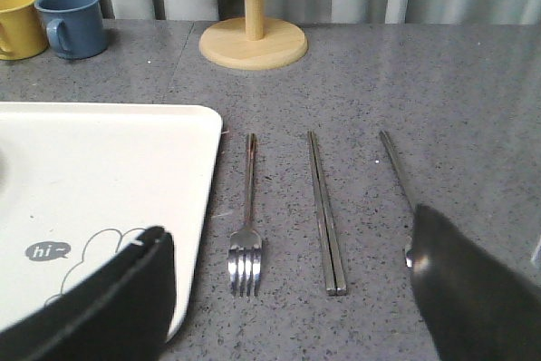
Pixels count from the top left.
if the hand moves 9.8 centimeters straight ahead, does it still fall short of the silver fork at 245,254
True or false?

true

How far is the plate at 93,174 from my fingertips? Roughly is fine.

Distance is 13 inches.

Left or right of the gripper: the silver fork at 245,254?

Looks like left.

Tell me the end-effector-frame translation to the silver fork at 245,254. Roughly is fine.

It's 1 inch to the left, 5 inches down and 7 inches forward.

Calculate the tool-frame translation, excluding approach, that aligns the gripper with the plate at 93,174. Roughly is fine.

Aligning the claw with the plate at 93,174 in the gripper frame takes 7 inches left and 4 inches down.

